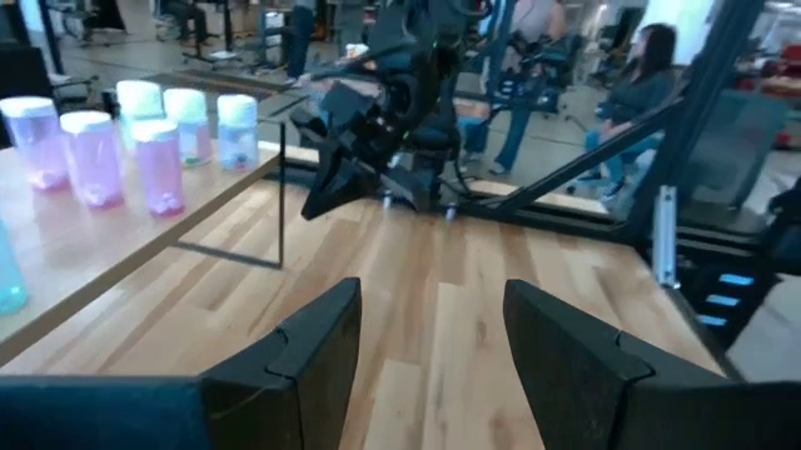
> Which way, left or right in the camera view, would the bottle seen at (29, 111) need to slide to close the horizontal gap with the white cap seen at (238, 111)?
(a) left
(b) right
(b)
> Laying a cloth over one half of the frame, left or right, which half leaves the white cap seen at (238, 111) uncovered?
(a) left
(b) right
(b)
